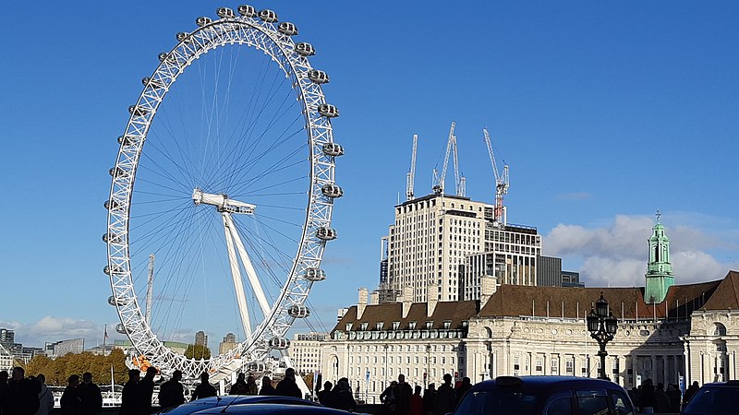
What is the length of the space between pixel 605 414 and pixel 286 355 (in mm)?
54120

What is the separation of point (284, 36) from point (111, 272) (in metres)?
19.6

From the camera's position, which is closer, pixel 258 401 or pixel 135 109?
pixel 258 401

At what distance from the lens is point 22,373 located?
2339 cm

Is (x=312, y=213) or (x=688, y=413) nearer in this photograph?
(x=688, y=413)

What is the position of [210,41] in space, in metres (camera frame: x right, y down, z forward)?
(-10.60, -11.03, 66.62)

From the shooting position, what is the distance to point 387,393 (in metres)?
30.0

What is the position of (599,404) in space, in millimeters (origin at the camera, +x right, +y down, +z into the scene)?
(3791, 3257, 16547)

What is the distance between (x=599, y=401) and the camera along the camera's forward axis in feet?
54.3

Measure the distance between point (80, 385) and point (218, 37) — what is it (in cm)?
4472

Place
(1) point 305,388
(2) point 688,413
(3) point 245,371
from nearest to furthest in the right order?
1. (2) point 688,413
2. (1) point 305,388
3. (3) point 245,371

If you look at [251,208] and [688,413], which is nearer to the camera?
[688,413]

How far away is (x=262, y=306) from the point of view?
224 ft

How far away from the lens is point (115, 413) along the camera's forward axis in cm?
3102

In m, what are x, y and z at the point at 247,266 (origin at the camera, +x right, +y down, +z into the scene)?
(-8.05, 3.92, 65.88)

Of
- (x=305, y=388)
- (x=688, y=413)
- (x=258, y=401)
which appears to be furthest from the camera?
(x=305, y=388)

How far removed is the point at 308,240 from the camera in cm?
6525

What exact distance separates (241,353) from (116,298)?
9.42 meters

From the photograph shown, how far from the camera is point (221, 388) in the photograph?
7425 cm

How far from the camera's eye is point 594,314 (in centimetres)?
3881

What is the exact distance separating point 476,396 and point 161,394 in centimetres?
1110

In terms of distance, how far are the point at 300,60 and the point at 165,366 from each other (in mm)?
24738

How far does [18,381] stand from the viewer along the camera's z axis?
23078 mm
